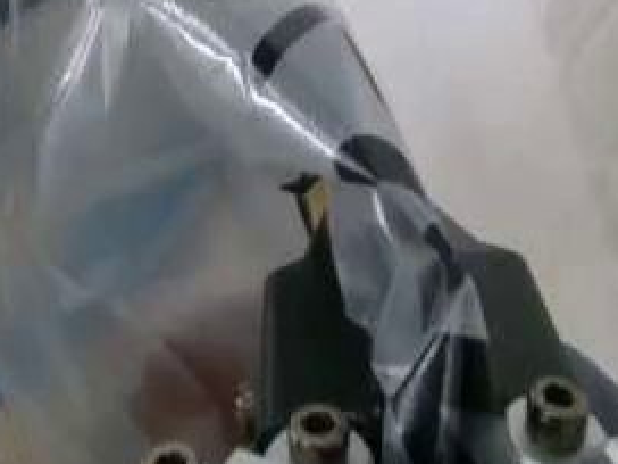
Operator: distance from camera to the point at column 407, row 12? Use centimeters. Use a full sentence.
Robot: Looking through the camera, the point at column 407, row 12 is about 58.8 centimeters away.
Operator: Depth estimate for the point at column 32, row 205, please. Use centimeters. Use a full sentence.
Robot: In camera coordinates, the point at column 32, row 205 has a depth of 17.2 centimeters.
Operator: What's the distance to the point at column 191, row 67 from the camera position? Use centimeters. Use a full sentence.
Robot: Along the camera's viewing axis, the point at column 191, row 67 is 13.9 centimeters out.
